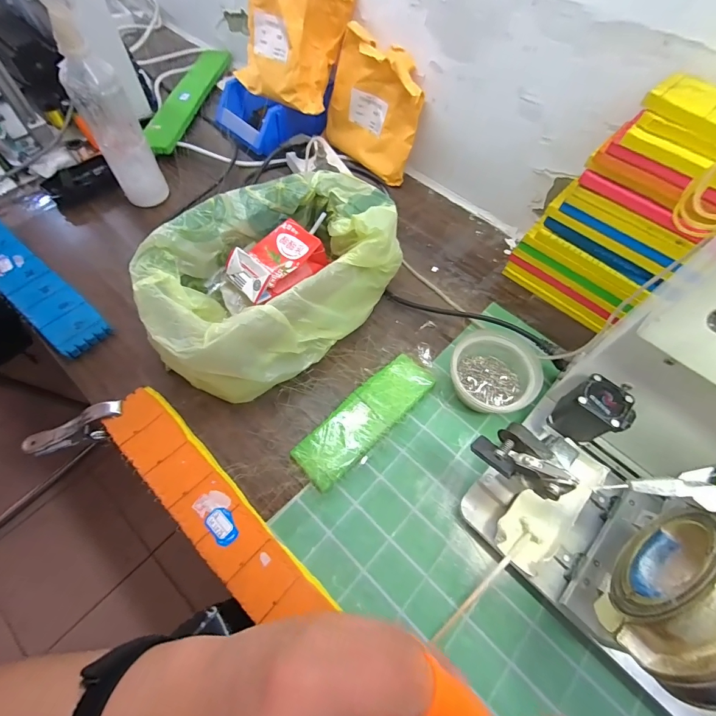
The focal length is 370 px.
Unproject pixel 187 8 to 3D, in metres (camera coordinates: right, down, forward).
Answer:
(-0.363, -0.746, 0.789)

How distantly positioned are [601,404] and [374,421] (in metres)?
0.219

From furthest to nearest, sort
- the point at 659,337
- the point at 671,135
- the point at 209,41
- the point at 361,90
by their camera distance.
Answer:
the point at 209,41
the point at 361,90
the point at 671,135
the point at 659,337

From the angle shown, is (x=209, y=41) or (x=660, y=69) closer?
(x=660, y=69)

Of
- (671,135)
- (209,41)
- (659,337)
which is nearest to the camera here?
(659,337)

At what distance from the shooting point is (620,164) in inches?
14.37

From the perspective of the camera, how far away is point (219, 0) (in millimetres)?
697

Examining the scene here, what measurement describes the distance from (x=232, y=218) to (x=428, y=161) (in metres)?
0.372

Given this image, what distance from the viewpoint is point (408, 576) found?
35.4cm

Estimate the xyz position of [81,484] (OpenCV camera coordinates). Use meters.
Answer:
(-0.715, 0.329, 0.957)

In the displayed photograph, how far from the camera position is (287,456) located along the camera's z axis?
0.403 m

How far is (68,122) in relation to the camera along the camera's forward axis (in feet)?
1.996

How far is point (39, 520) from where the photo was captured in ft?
3.192

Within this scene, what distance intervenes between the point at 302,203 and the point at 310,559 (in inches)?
15.64

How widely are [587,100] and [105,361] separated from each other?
0.640 metres

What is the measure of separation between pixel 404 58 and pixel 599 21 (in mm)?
241

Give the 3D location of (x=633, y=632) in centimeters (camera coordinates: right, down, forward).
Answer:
(16.6, 16.6, 22.3)

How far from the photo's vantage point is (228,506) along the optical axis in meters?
0.353

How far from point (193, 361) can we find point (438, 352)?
11.35 inches

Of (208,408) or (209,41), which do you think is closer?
(208,408)

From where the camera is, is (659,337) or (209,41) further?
(209,41)

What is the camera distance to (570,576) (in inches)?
13.20

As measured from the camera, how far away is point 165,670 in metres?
0.203
